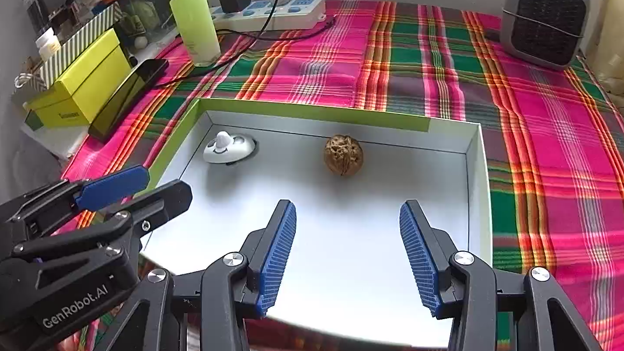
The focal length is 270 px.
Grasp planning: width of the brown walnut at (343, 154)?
Around 2.8 centimeters across.
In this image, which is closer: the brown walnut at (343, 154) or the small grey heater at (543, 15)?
the brown walnut
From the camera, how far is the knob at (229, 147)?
Depth: 19.8 centimeters.
